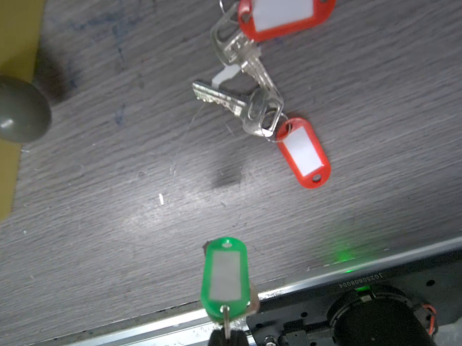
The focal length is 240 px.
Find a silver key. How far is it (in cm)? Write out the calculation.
Location: (251, 109)
Endpoints: (193, 89), (279, 118)
Apparent span = √((279 - 193)² + (118 - 89)²) = 91 px
Physical span ≈ 5.2 cm
Depth = focal length · physical span / apparent span = 240 · 5.2 / 91 = 13.7 cm
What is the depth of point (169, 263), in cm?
19.6
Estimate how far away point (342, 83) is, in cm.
13.6
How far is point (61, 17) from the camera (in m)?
0.123
